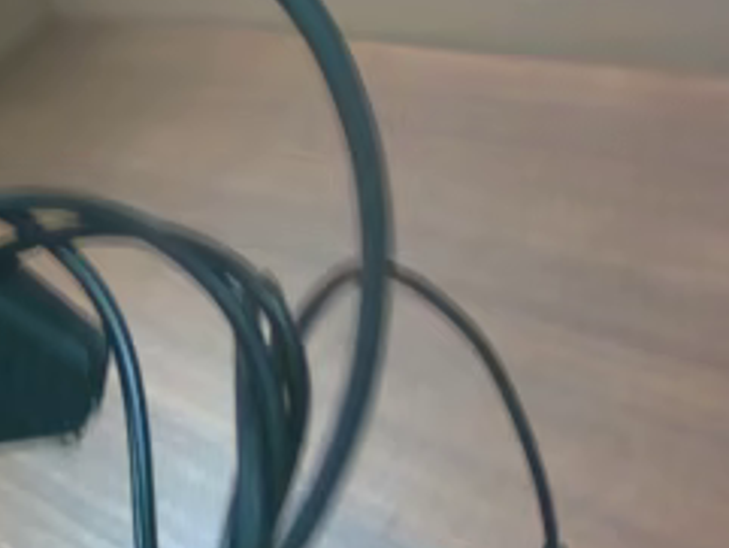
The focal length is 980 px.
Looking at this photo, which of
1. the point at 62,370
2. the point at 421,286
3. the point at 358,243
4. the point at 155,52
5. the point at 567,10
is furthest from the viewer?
the point at 155,52

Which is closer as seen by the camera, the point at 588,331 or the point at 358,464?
the point at 358,464

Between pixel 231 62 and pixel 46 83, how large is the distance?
0.689 feet

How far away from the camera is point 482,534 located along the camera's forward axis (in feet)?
1.559

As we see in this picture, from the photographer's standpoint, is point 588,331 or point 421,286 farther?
point 421,286

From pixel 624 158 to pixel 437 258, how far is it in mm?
131

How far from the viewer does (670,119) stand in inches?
26.53

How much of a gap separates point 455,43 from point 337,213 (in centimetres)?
20.6

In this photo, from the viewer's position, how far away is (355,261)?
639mm

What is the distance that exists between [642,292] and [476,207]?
125mm

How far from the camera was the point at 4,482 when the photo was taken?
0.557 m

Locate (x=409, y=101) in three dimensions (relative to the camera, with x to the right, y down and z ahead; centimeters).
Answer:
(2.9, -12.8, 76.4)

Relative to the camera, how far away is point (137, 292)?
2.195 ft

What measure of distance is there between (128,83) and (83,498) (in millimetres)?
485

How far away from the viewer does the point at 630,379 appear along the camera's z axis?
526 mm

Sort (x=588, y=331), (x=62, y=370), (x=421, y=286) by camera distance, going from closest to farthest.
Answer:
(x=62, y=370)
(x=588, y=331)
(x=421, y=286)

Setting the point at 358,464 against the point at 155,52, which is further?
the point at 155,52

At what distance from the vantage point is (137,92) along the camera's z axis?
886 mm

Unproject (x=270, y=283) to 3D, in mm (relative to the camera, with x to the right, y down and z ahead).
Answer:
(-62, 6, 641)

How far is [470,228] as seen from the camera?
25.16 inches

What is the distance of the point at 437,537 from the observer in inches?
18.82

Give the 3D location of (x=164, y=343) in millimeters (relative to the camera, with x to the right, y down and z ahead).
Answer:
(-128, 45, 622)

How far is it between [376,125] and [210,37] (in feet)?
0.941
